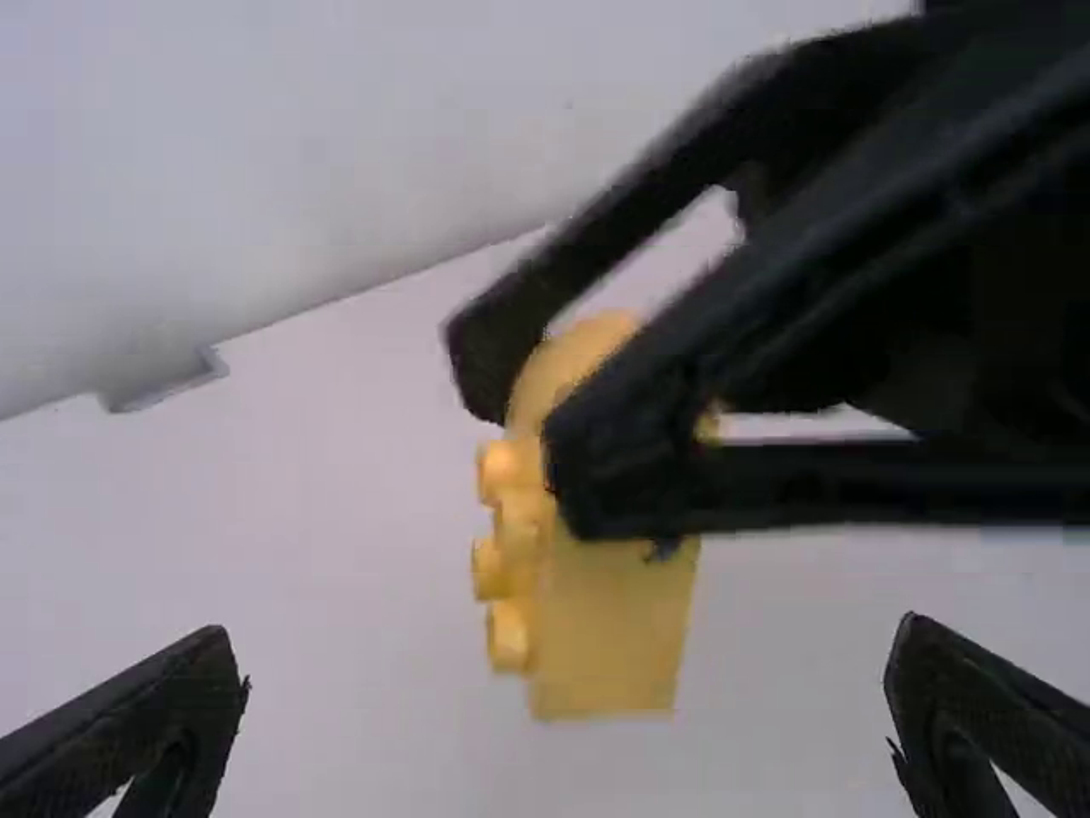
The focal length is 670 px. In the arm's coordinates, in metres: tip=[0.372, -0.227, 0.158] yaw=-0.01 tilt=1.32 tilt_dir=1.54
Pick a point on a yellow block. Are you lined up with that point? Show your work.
Yellow block: at (612, 604)
Spot straight below the gripper: (563, 656)
Error right in the picture ≈ 0.006 m
Error up in the picture ≈ 0.002 m
Picture right, in the arm's axes = (cos(yaw), sin(yaw)) = (cos(-0.01), sin(-0.01)) = (1.000, -0.010)
Picture up, in the arm's axes = (-sin(yaw), cos(yaw)) = (0.010, 1.000)
Move = error right × picture right + error up × picture up = 0.006 × (1.000, -0.010) + 0.002 × (0.010, 1.000) = (0.006, 0.002) m
Goal = tip + move = (0.372, -0.227) + (0.006, 0.002) = (0.378, -0.225) m
Length of the move = √(0.006² + 0.002²) = 0.006 m
Lined up (within 0.02 m)? 0.006 < 0.02, so yes
